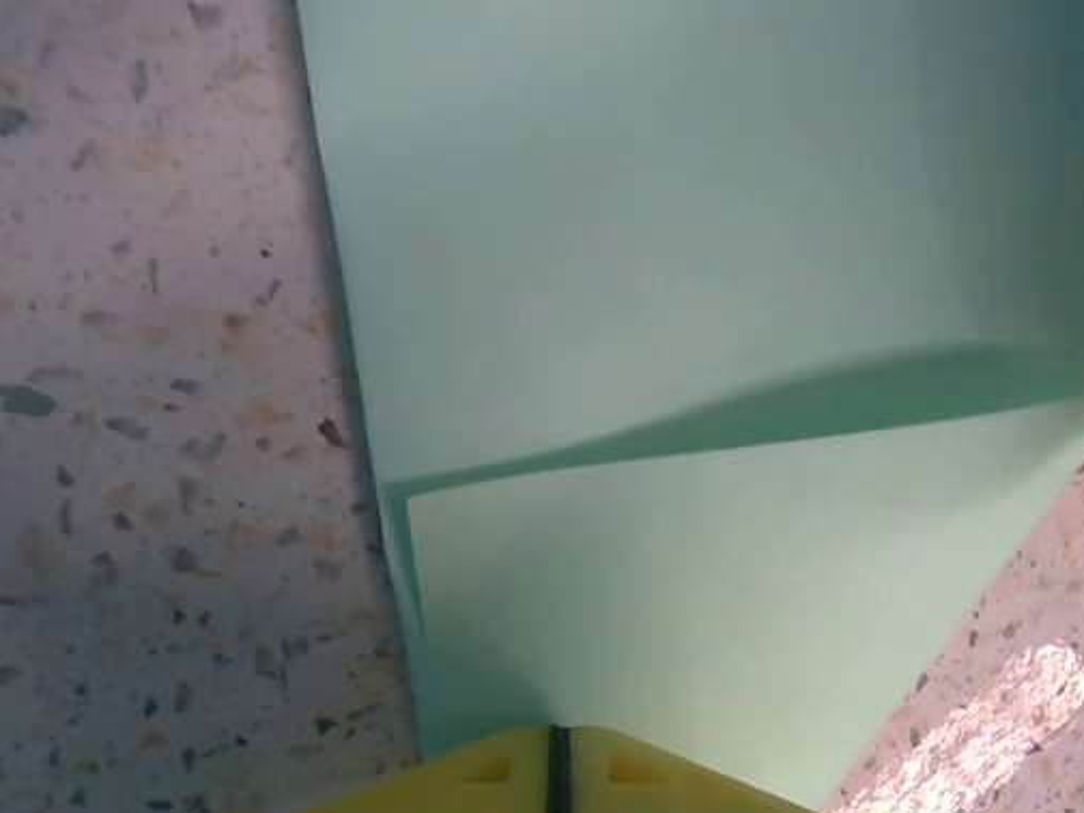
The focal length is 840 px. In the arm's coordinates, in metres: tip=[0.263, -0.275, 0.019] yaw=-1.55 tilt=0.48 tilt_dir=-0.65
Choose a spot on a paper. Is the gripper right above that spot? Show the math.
Paper: at (743, 330)
Spot straight below the gripper: (536, 737)
Offset right in the picture ≈ 0.026 m
Offset up in the picture ≈ 0.049 m
Picture right, in the arm's axes = (cos(yaw), sin(yaw)) = (cos(-1.55), sin(-1.55)) = (0.021, -1.000)
Picture up, in the arm's axes = (-sin(yaw), cos(yaw)) = (1.000, 0.021)
Move = offset right * picture right + offset up * picture up = 0.026 * (0.021, -1.000) + 0.049 * (1.000, 0.021) = (0.050, -0.025) m
New position = tip + move = (0.263, -0.275) + (0.050, -0.025) = (0.313, -0.300) m
Length of the move = sqrt(0.050^2 + (-0.025)^2) = 0.056 m
Lined up (within 0.02 m)? 0.056 >= 0.02, so no
